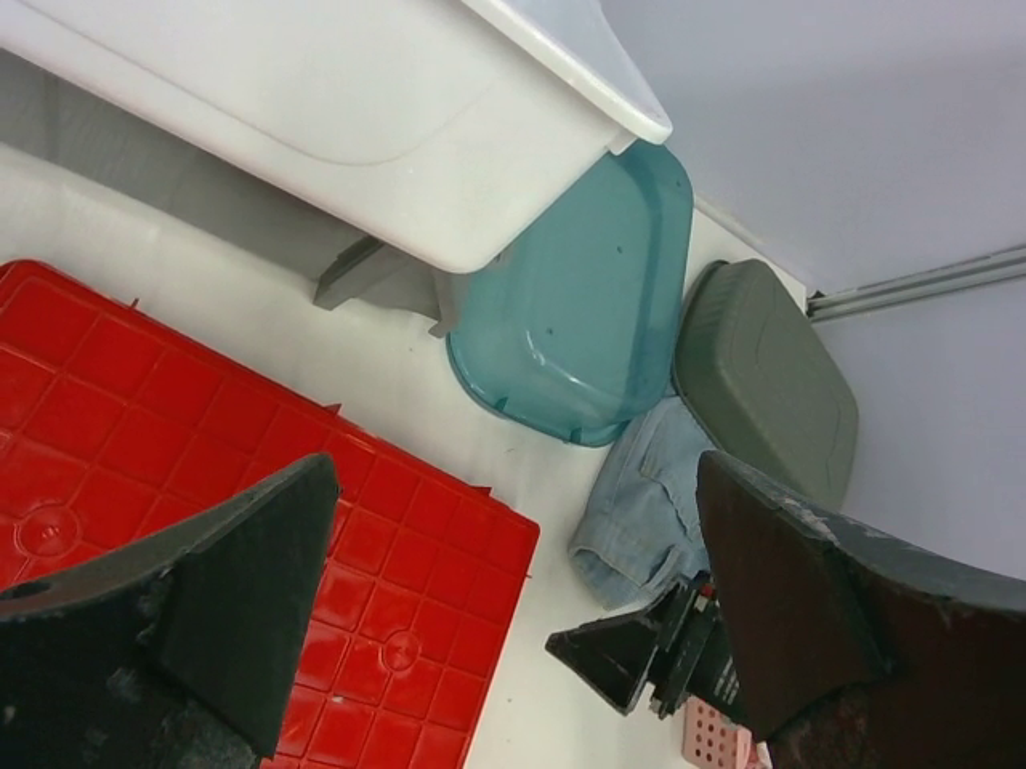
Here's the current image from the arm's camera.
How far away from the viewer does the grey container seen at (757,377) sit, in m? The depth is 0.750 m.
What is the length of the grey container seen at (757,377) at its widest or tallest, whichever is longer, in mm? I make the grey container seen at (757,377) about 344 mm.
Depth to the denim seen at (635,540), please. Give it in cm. Maybe 65.3 cm.
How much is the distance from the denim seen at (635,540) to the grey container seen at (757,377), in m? My estimate is 0.256 m.
